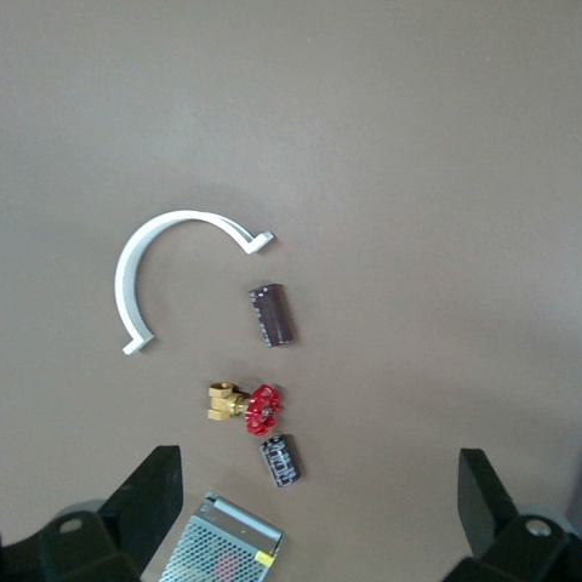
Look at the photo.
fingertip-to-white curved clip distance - 40 centimeters.
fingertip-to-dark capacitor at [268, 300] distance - 32 centimeters.
